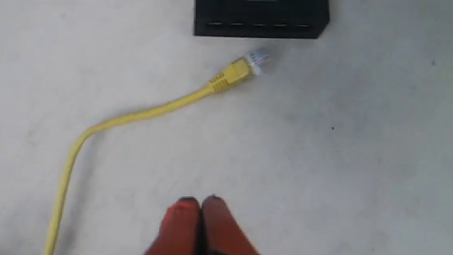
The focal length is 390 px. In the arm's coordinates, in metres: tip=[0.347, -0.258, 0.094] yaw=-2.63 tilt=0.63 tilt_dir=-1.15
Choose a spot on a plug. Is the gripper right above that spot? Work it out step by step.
Plug: at (259, 58)
Spot straight below the gripper: (186, 227)
Offset right in the picture ≈ 0.040 m
Offset up in the picture ≈ 0.097 m
Picture right, in the arm's axes = (cos(yaw), sin(yaw)) = (cos(-2.63), sin(-2.63)) = (-0.872, -0.490)
Picture up, in the arm's axes = (-sin(yaw), cos(yaw)) = (0.490, -0.872)
Move = offset right × picture right + offset up × picture up = 0.040 × (-0.872, -0.490) + 0.097 × (0.490, -0.872) = (0.013, -0.104) m
New position = tip + move = (0.347, -0.258) + (0.013, -0.104) = (0.360, -0.362) m
Length of the move = √(0.013² + (-0.104)²) = 0.105 m
Lined up (within 0.02 m)? 0.105 ≥ 0.02, so no
